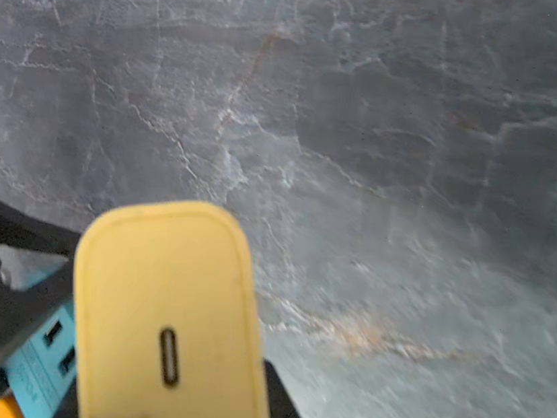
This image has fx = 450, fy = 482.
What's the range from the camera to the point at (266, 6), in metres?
approx. 0.159 metres

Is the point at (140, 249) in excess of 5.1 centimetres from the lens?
yes

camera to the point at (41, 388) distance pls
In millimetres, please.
approx. 156 millimetres

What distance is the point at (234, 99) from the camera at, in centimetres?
approx. 16.6 centimetres

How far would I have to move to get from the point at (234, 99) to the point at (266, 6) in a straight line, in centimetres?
approx. 3.3 centimetres

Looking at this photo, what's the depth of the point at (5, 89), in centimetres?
approx. 20.4 centimetres

